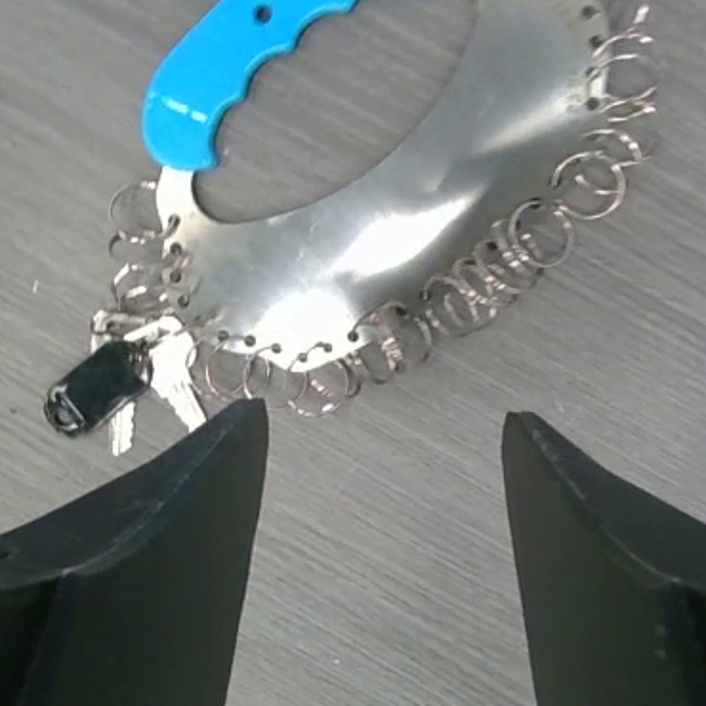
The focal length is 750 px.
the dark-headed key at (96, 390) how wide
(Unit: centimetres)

Probably around 2.1 cm.

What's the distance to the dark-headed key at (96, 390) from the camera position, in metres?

Its depth is about 0.263 m.

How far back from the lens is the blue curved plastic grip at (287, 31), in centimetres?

24.3 cm.

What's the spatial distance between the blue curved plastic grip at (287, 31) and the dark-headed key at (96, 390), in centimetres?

~13.9 cm

